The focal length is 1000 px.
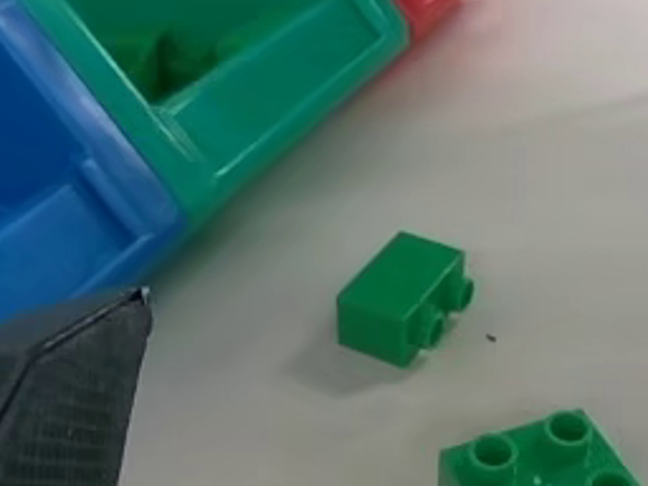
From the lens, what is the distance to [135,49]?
1.118 feet

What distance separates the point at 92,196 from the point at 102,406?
13.4 centimetres

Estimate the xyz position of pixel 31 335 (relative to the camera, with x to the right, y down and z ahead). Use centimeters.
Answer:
(-2.3, 0.7, 8.3)

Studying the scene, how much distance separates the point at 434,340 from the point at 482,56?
161 mm

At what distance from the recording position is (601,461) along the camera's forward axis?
0.594 ft

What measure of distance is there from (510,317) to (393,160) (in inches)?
3.13

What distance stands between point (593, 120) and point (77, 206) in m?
0.177

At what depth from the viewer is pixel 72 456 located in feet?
0.267

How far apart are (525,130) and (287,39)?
8.6 cm

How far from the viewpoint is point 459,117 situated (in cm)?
32.7

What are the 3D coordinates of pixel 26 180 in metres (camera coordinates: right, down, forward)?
(-0.067, -0.014, 0.236)

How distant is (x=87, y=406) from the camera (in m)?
0.085

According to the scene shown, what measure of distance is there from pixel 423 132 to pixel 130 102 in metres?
0.118

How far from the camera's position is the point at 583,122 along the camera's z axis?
12.55 inches

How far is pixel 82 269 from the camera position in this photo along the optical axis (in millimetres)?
210

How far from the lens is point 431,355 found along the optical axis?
0.238 metres

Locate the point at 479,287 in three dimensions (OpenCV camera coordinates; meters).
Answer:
(0.040, 0.012, 0.256)

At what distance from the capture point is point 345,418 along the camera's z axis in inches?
8.78
